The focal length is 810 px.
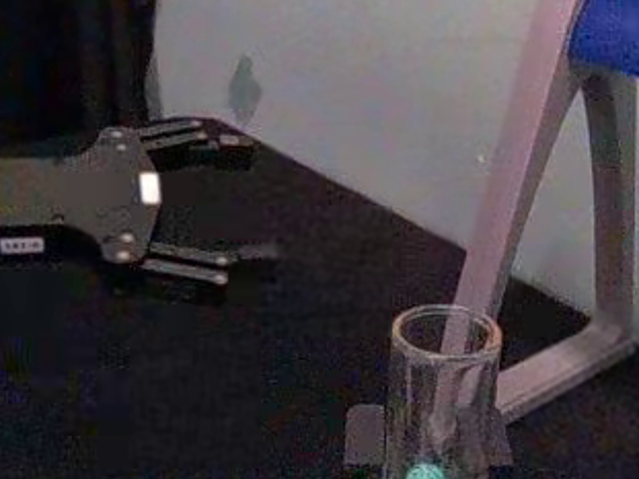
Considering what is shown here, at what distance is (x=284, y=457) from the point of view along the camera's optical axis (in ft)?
1.38

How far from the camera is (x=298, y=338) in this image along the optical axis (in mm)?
517

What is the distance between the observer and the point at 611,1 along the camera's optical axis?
1.116ft

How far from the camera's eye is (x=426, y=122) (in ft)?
2.09

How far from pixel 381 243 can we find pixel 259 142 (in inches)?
10.10

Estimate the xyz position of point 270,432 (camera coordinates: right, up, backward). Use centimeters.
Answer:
(-2.5, -10.0, -43.7)

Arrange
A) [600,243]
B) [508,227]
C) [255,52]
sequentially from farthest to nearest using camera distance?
1. [255,52]
2. [600,243]
3. [508,227]

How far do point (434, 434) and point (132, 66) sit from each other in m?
0.93

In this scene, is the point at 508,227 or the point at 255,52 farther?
the point at 255,52

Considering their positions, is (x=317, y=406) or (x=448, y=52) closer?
(x=317, y=406)

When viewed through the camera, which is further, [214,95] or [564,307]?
[214,95]

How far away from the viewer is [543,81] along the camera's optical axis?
0.36 metres

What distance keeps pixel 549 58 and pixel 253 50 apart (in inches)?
19.86

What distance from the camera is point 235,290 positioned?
0.57m

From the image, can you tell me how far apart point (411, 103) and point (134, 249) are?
1.128ft

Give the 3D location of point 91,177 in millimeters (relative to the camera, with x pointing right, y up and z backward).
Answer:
(-105, 29, -384)

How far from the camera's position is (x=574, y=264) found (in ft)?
1.81

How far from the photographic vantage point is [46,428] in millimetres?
438

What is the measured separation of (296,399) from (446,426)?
33.7 cm

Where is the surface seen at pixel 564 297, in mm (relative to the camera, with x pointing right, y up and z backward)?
(173, -41, -566)

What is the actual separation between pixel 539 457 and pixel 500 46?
11.08 inches

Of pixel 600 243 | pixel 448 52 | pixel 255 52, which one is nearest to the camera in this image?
pixel 600 243

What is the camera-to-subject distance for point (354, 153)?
0.72 meters
